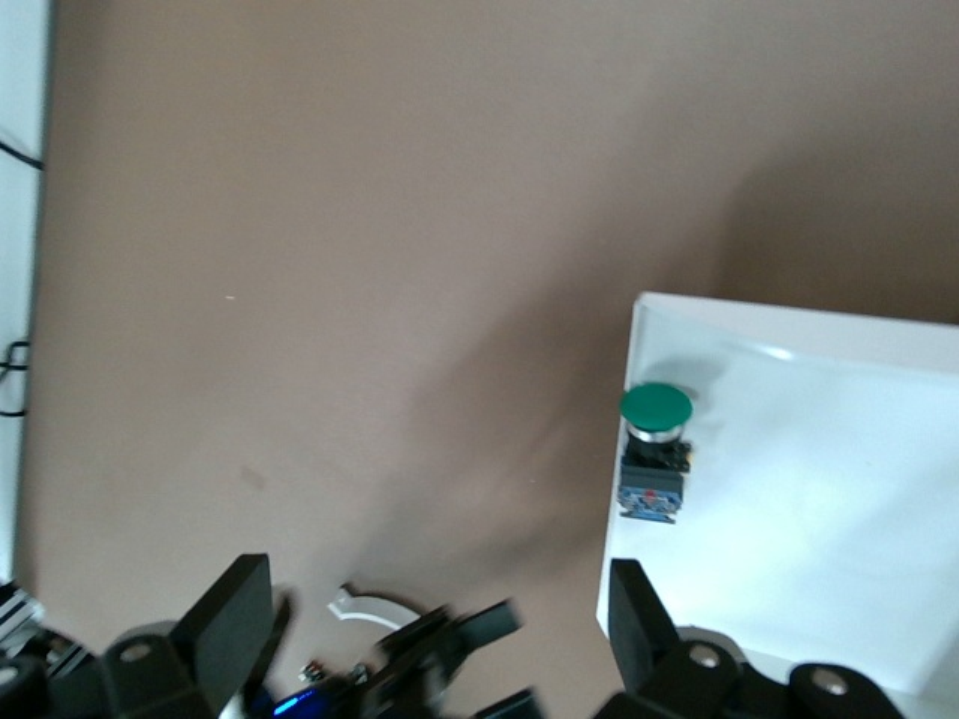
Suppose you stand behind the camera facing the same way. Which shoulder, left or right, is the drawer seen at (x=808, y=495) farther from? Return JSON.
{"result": "left"}
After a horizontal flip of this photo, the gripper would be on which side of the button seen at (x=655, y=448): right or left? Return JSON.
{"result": "right"}
